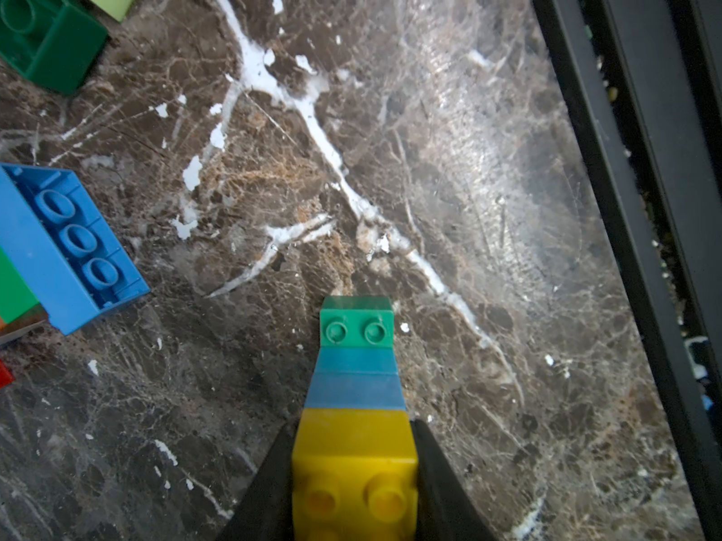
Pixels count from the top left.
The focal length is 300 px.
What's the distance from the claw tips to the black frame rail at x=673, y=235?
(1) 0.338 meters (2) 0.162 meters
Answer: 2
